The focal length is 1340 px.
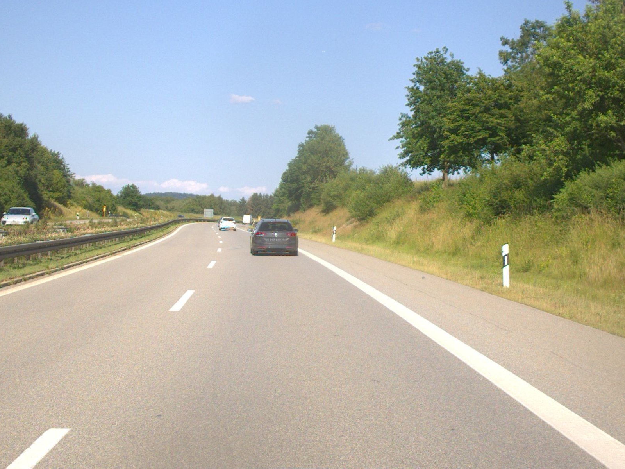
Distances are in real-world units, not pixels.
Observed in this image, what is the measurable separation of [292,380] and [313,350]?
269cm

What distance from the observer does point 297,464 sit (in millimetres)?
8164

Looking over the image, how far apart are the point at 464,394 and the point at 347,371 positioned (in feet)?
5.90

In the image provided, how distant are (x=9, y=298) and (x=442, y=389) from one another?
13865 mm

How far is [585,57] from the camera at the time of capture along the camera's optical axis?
4588cm

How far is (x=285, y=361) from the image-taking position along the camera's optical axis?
13.9 meters

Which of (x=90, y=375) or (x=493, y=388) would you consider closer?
(x=493, y=388)

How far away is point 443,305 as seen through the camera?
22.4m

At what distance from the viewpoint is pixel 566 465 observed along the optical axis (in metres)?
8.16

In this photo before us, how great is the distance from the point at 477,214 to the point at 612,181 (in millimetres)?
21554

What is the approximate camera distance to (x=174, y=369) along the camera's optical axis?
13240mm

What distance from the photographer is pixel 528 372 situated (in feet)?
42.1

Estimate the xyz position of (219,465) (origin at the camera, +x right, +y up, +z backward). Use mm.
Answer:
(-563, -1388, -8088)

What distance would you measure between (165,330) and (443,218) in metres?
53.3

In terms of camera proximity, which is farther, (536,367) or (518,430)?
(536,367)

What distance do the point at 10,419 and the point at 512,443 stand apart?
3.65 meters

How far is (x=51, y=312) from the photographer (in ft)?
66.4

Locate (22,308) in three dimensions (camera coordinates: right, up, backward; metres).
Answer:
(-4.59, -1.17, -21.17)

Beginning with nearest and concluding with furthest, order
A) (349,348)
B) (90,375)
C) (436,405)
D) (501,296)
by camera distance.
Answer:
(436,405)
(90,375)
(349,348)
(501,296)

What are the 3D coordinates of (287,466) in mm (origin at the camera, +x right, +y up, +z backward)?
(-153, -1392, -8090)

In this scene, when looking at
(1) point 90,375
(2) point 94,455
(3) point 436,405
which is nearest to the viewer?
(2) point 94,455

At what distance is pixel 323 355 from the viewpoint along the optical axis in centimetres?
1439

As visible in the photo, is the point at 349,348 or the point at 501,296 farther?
the point at 501,296
